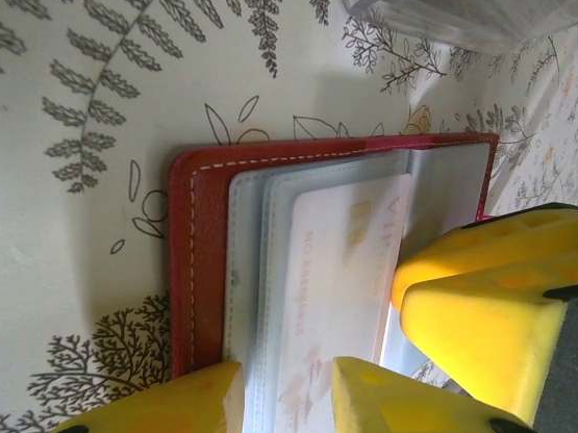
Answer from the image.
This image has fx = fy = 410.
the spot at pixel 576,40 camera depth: 10in
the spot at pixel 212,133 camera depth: 3in
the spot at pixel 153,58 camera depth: 3in
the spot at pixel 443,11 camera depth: 5in
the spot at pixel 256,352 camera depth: 4in
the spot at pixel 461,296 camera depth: 4in
